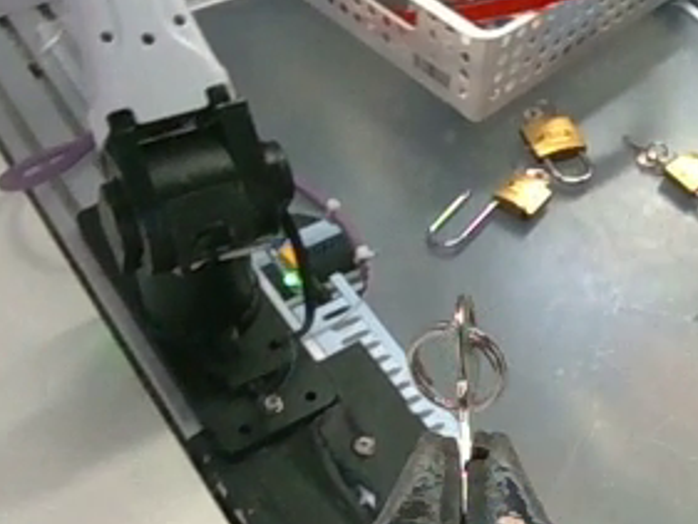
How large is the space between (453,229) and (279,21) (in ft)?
0.78

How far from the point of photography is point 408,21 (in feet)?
2.40

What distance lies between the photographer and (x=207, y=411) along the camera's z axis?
0.58m

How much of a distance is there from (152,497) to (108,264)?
158 millimetres

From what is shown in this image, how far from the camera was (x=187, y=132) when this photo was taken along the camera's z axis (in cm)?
51.5

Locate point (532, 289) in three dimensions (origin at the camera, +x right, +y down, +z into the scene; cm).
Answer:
(11.3, 1.7, 64.7)

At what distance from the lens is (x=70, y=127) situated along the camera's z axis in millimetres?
739

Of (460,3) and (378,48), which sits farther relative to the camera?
(378,48)

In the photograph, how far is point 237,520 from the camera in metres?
0.55

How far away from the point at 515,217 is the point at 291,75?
0.20 metres

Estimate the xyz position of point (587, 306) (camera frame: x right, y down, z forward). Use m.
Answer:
(0.145, 0.027, 0.639)

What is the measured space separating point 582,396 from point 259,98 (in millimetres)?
312

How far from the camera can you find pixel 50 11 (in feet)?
2.68

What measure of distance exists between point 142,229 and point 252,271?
0.11 meters

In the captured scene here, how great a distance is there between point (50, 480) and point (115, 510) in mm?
38

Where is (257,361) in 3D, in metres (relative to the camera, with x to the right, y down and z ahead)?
(-0.049, 0.055, 0.597)

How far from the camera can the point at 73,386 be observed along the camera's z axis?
60.4 centimetres

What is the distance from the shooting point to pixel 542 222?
0.68 meters

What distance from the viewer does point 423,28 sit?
71.7 cm
